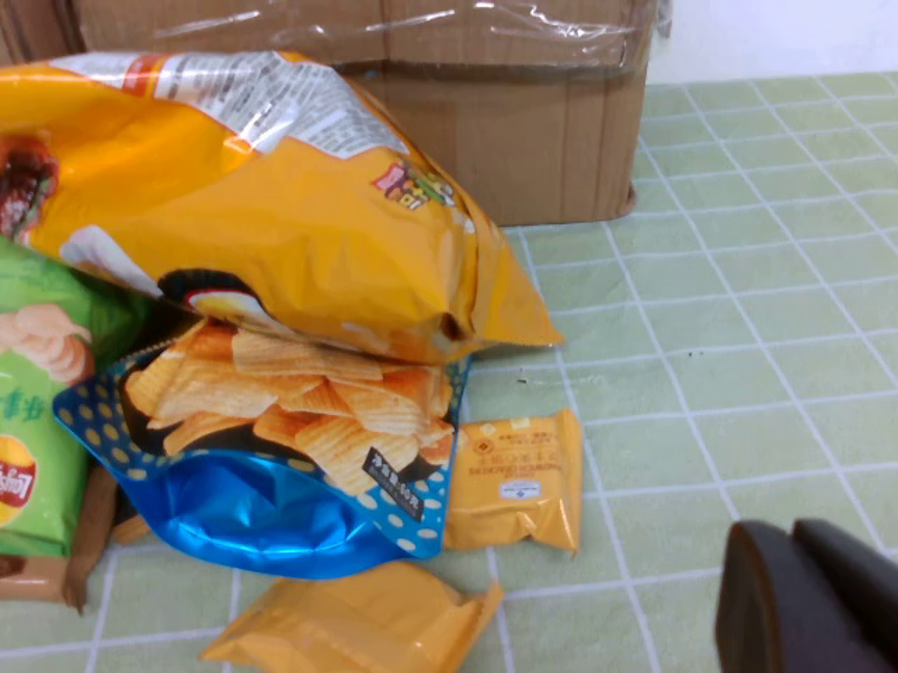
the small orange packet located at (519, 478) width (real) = 4.8 cm
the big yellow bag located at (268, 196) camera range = 26.7 cm
